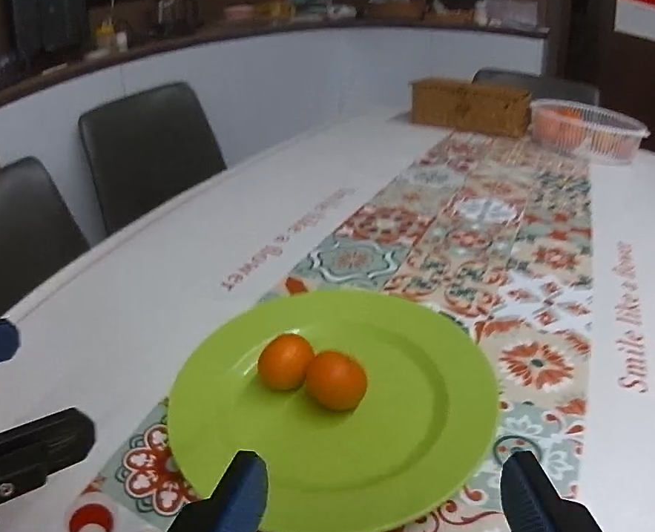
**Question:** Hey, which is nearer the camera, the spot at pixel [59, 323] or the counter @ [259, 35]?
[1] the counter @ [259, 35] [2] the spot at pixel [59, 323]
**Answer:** 2

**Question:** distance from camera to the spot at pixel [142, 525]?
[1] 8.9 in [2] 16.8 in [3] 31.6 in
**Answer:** 1

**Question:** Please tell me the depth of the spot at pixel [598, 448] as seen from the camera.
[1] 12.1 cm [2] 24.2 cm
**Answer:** 2

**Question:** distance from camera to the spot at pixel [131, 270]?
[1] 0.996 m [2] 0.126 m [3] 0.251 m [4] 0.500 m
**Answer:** 4

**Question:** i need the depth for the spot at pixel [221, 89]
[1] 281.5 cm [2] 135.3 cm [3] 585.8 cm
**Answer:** 2

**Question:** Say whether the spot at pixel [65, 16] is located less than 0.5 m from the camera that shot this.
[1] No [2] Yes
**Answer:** 1

